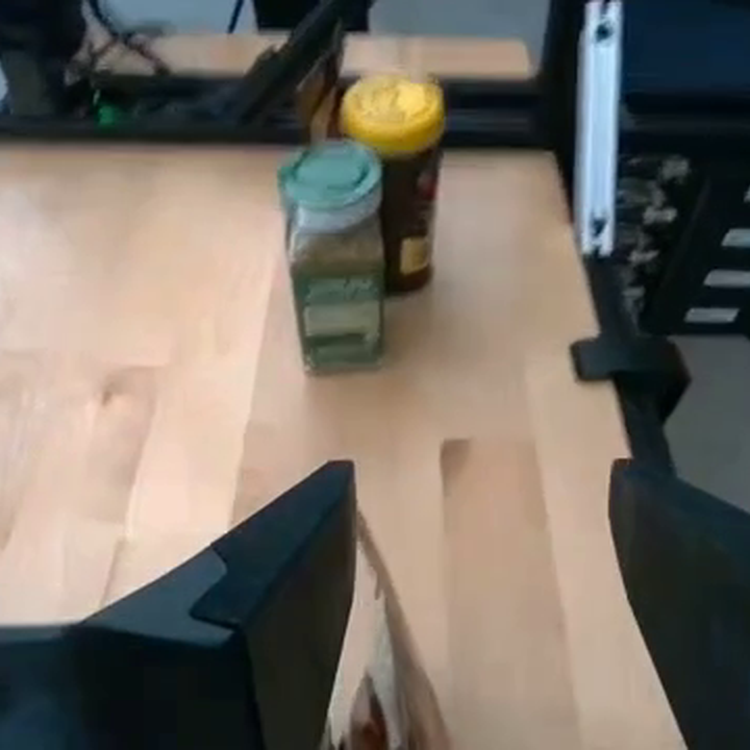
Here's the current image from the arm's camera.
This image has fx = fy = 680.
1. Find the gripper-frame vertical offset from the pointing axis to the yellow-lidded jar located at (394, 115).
up: 6.5 centimetres
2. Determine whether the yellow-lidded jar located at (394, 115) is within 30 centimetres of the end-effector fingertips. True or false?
true
